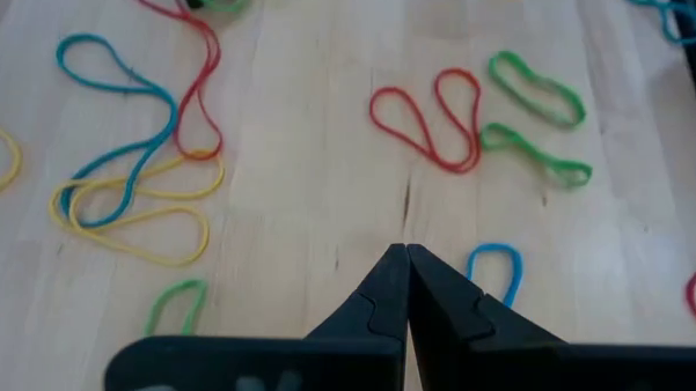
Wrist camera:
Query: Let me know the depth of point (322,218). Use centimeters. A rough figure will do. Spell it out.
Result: twenty centimetres
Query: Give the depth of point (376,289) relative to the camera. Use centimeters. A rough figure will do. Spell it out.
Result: seven centimetres
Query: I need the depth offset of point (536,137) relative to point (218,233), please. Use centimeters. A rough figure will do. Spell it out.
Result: five centimetres
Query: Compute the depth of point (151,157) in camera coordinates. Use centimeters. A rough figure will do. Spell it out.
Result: twenty centimetres
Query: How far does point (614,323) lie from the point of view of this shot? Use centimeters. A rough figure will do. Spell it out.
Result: twenty centimetres
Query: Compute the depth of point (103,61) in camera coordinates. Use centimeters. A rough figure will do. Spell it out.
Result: twenty-two centimetres
